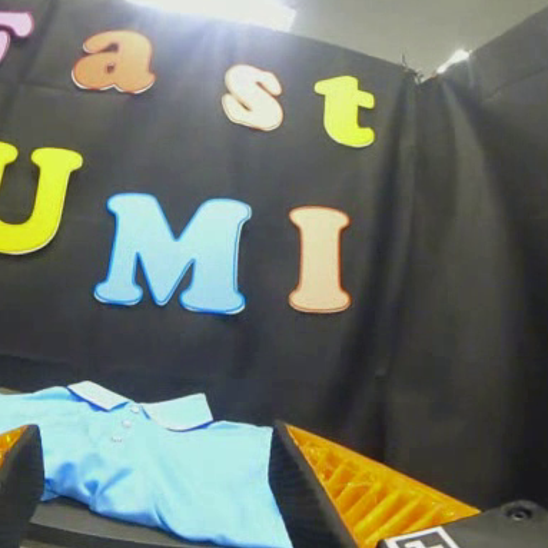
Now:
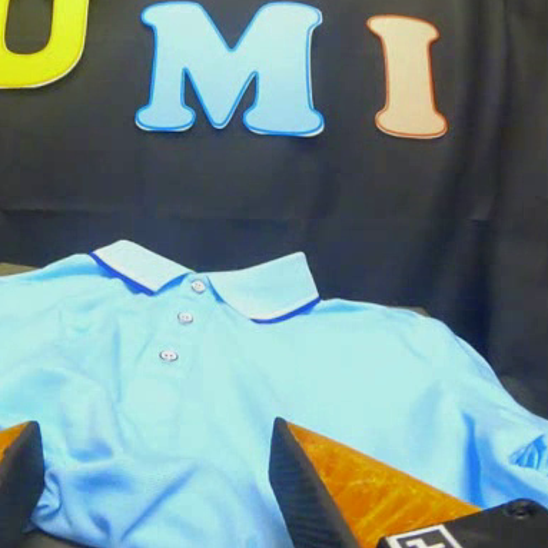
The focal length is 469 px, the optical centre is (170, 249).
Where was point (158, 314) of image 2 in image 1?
[110, 421]
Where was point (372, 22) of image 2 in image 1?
[294, 213]
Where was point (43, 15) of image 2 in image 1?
[29, 191]
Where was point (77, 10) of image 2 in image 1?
[57, 192]
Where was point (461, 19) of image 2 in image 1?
[373, 201]
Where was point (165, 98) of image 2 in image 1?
[119, 276]
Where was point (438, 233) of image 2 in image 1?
[342, 387]
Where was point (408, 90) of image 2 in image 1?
[318, 272]
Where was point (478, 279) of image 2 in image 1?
[379, 420]
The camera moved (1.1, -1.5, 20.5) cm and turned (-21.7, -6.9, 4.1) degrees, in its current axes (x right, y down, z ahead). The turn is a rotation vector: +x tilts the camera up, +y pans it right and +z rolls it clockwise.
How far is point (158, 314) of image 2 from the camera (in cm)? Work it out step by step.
Match in image 1: (110, 421)
Lens distortion: too large to triangulate
Estimated depth ~ 27.6 cm
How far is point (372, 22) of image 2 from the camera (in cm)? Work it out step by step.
Match in image 1: (294, 213)
Lens distortion: too large to triangulate
Estimated depth ~ 77.8 cm
